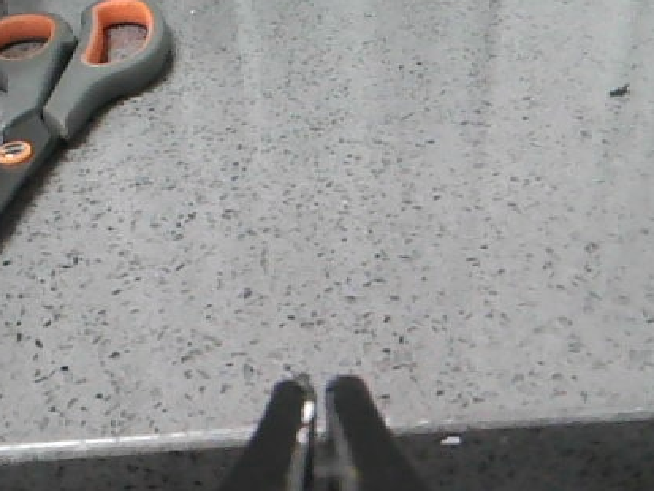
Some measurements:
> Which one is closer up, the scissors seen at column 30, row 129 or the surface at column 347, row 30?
I'd say the scissors seen at column 30, row 129.
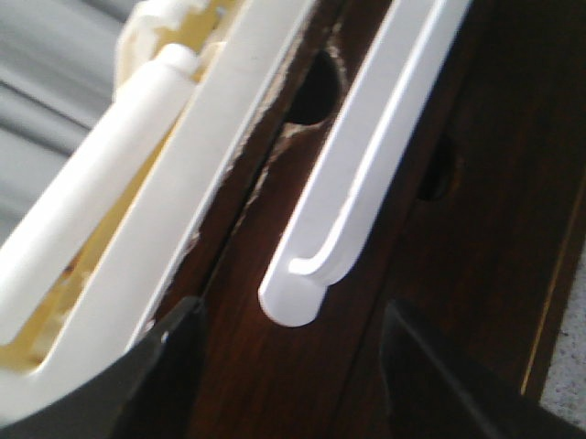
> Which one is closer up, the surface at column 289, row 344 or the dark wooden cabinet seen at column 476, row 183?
I'd say the surface at column 289, row 344.
